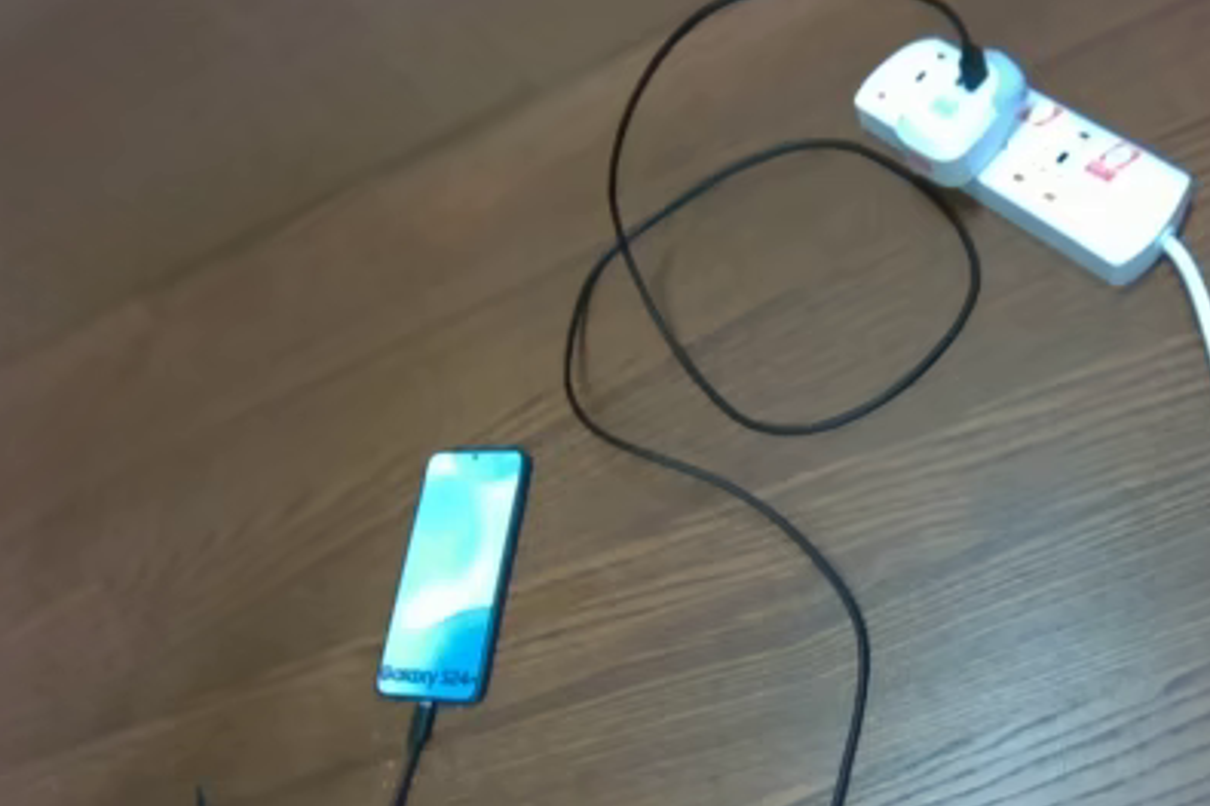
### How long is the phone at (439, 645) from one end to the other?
Approx. 15.7 centimetres

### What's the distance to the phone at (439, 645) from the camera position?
Approx. 59.3 centimetres

